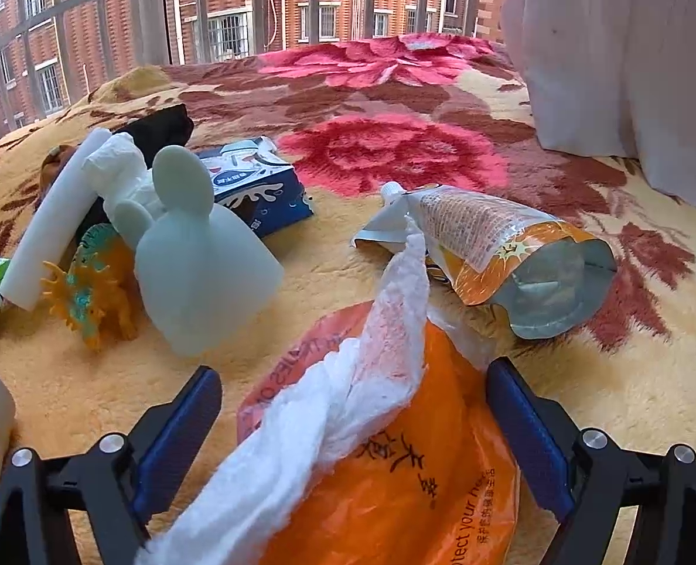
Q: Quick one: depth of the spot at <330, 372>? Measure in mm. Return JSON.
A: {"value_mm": 83}
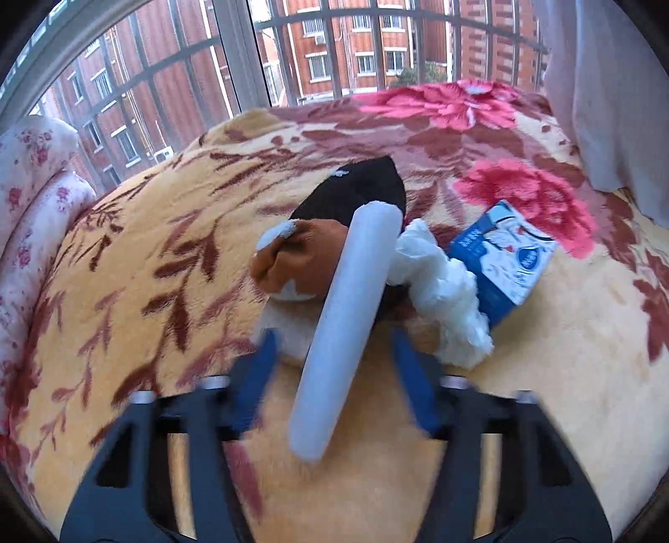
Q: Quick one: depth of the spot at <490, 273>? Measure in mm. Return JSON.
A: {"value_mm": 120}
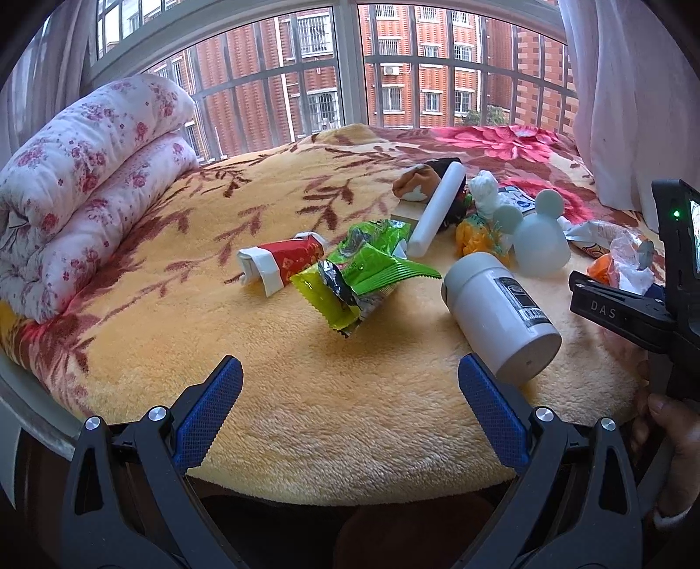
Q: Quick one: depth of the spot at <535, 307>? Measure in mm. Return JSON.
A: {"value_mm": 116}
